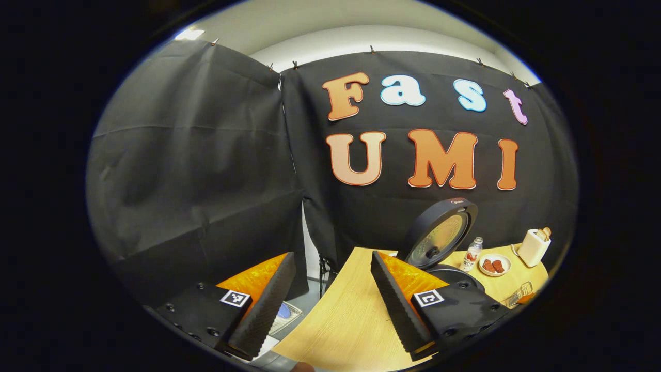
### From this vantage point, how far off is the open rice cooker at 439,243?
Around 12.4 in.

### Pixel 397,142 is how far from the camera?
Around 28.3 in.

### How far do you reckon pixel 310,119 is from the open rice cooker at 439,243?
Around 38.5 in.

